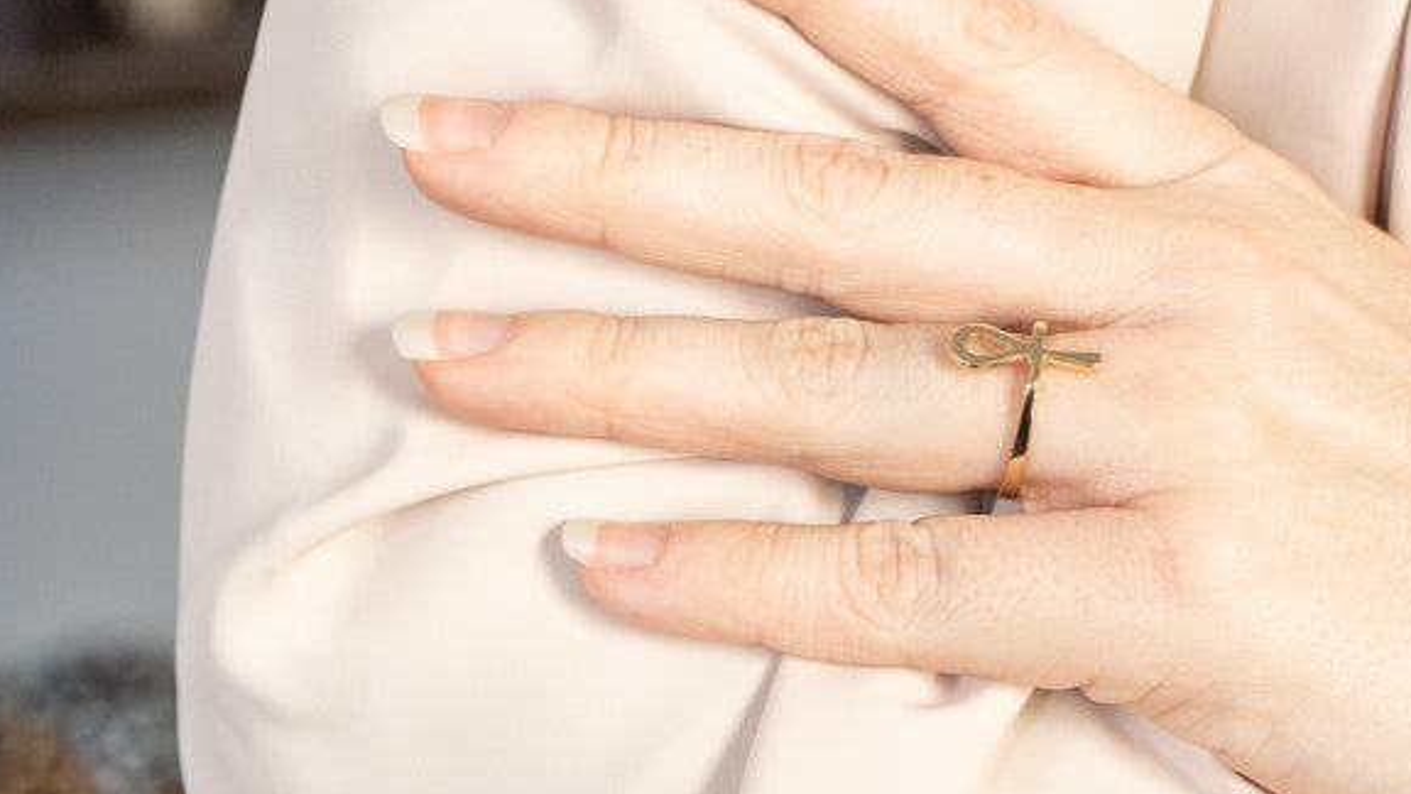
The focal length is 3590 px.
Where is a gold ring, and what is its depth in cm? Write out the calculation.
Position in the image: (1022, 354)
Edges: (1008, 332), (1017, 498)
Size in pixels = √((1017 − 1008)² + (498 − 332)²) = 166 px
Physical size ≈ 2.0 cm
Distance = focal length × physical size / size in pixels = 3590 × 2.0 / 166 = 43.3 cm
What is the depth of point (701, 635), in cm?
43.1
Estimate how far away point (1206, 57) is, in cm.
47.1
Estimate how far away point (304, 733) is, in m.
0.440
